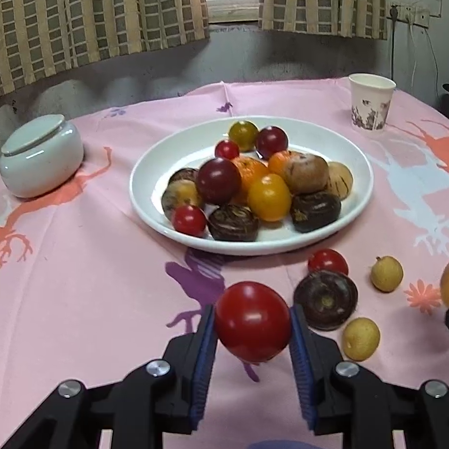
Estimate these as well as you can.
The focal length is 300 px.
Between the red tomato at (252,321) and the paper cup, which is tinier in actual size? red tomato
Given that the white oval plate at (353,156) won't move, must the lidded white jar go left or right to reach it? right
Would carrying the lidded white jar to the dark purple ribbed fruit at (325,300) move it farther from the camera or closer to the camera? closer
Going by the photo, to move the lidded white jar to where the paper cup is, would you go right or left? right
